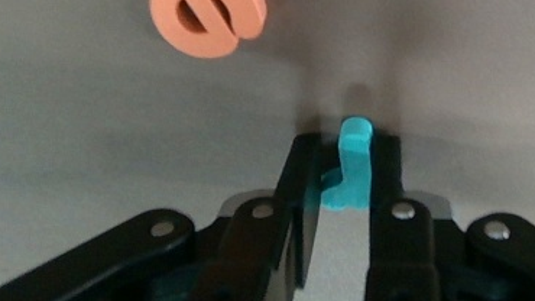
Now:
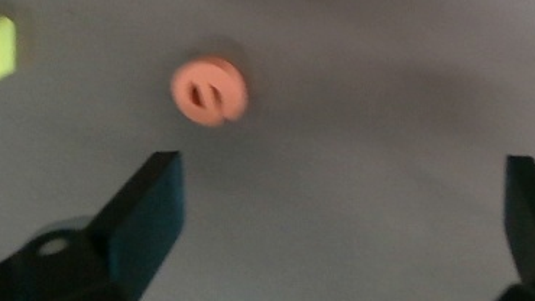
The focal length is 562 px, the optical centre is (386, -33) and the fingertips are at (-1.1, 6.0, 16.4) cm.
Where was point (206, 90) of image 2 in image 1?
[204, 4]
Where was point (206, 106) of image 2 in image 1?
[208, 28]
